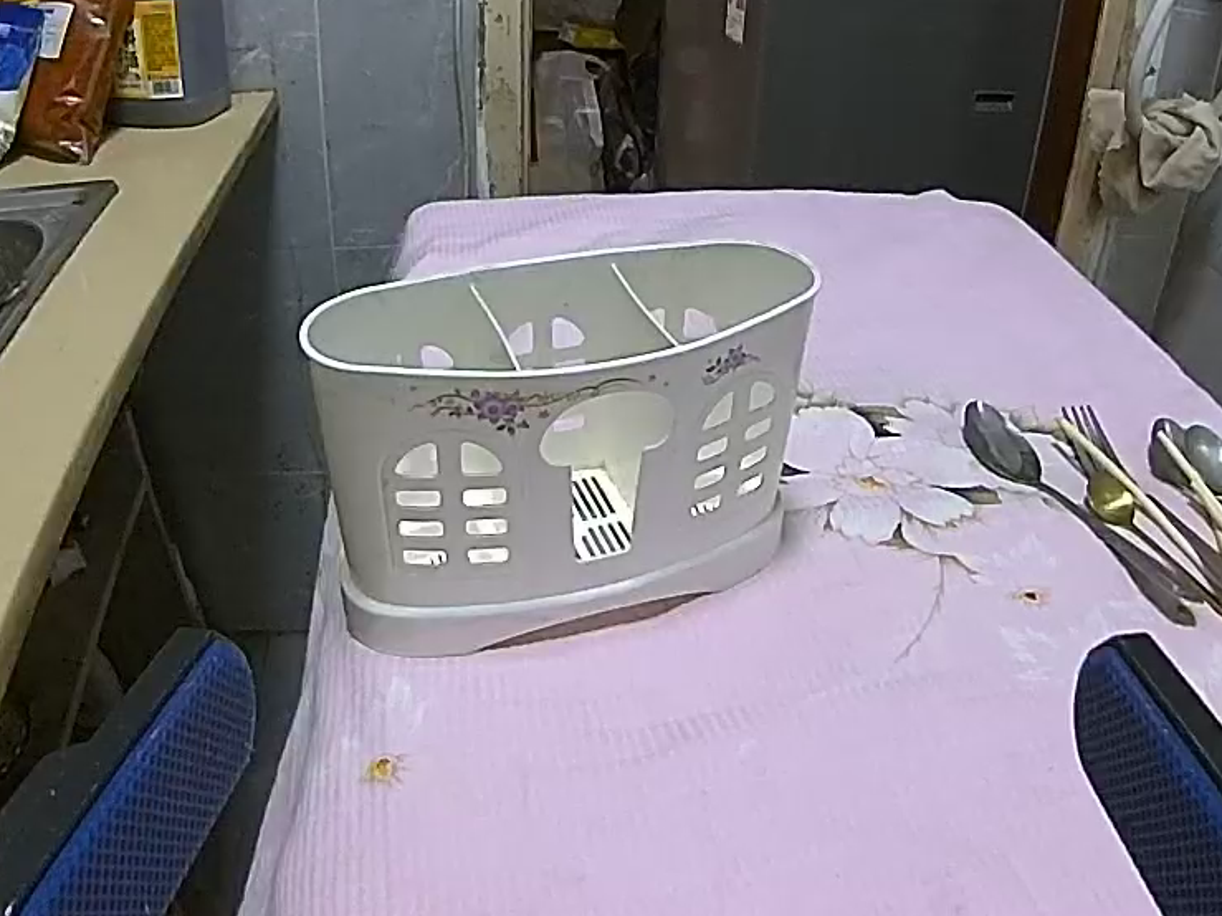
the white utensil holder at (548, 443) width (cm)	17.3
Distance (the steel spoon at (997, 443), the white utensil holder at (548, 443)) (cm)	26.0
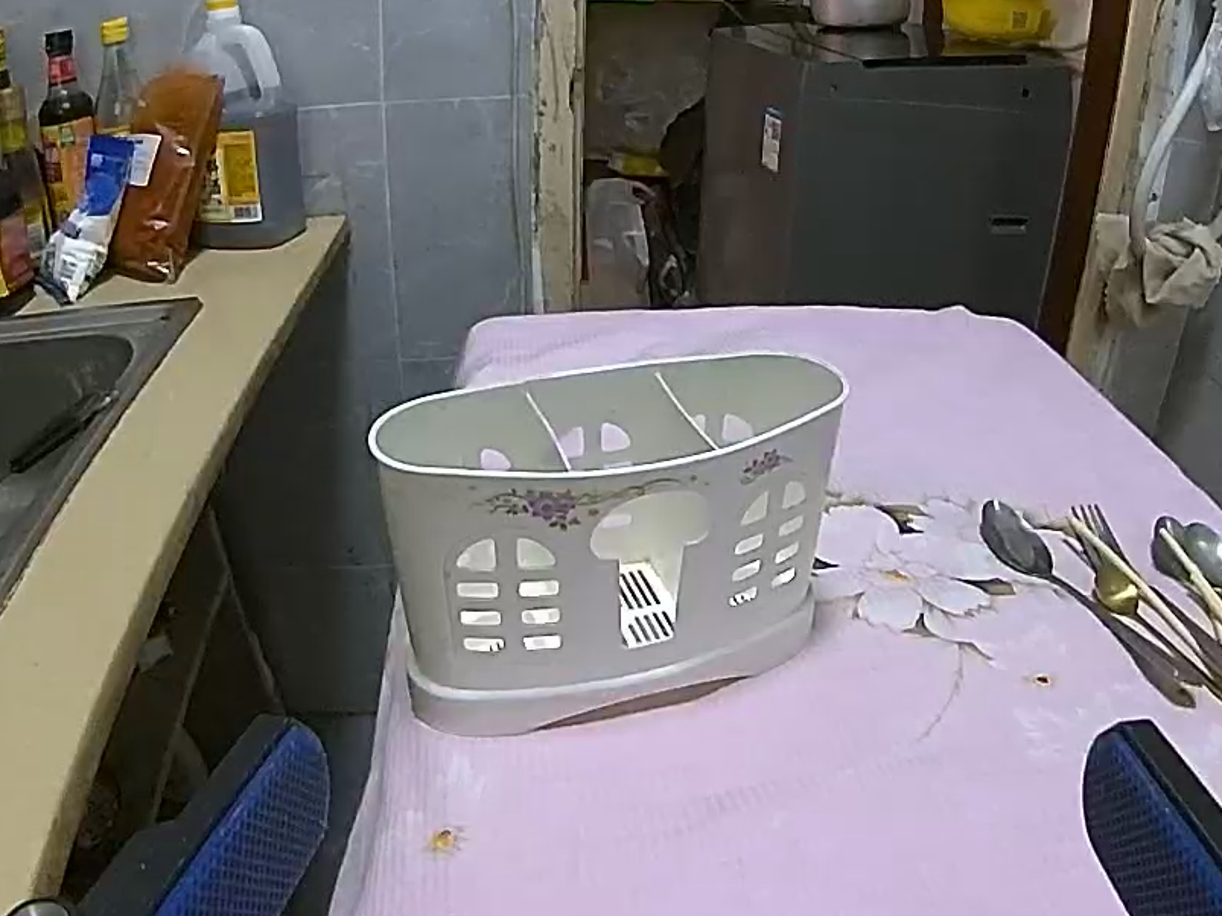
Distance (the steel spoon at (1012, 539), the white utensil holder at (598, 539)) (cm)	26.0
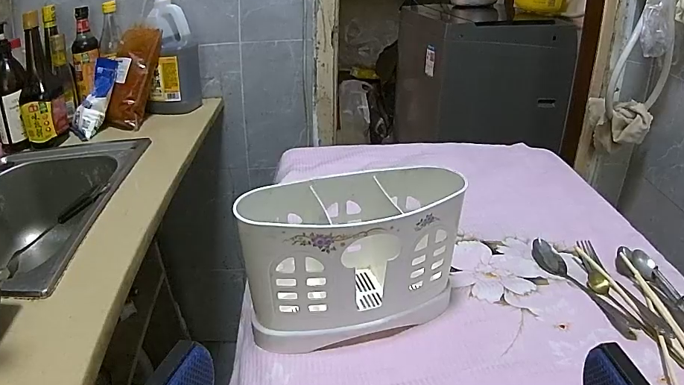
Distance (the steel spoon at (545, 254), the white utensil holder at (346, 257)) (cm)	26.0
